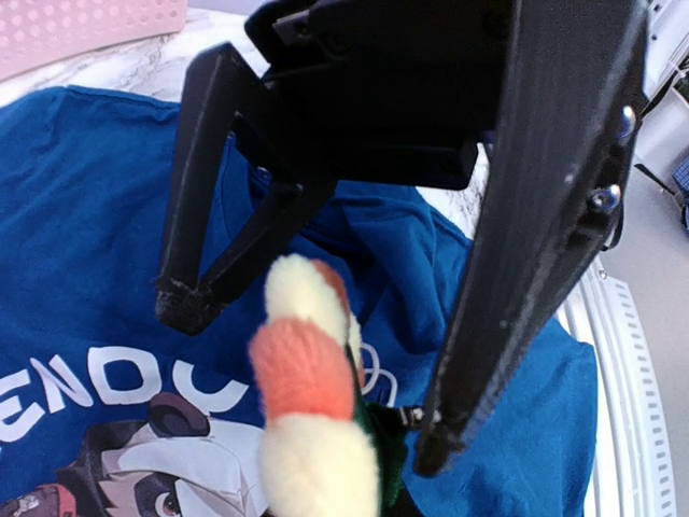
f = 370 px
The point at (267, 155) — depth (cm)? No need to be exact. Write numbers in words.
eleven centimetres
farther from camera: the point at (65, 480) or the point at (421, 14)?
the point at (65, 480)
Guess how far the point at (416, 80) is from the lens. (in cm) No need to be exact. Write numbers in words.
nine centimetres
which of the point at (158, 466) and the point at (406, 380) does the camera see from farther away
the point at (406, 380)
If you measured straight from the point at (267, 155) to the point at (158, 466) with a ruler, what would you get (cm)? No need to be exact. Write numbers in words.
twelve centimetres
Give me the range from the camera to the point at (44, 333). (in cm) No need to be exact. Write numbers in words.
ten centimetres
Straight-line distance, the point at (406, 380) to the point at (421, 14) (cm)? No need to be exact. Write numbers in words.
fifteen centimetres
